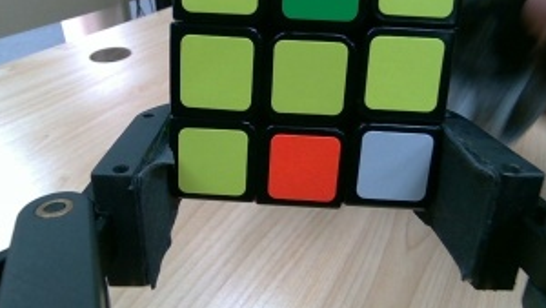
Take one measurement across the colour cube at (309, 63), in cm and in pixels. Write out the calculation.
True size ≈ 5.8 cm
Endpoints: (172, 59), (449, 69)
Size in the image = √((449 - 172)² + (69 - 59)²) = 277 px
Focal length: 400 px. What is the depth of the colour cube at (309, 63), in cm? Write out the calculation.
Distance = focal length · true size / size in the image = 400 · 5.8 / 277 = 8.4 cm
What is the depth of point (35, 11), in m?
1.529
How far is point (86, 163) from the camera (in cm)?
29.5
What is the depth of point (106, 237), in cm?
7.1
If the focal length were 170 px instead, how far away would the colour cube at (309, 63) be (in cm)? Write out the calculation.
Distance = focal length · true size / size in the image = 170 · 5.8 / 277 = 3.6 cm
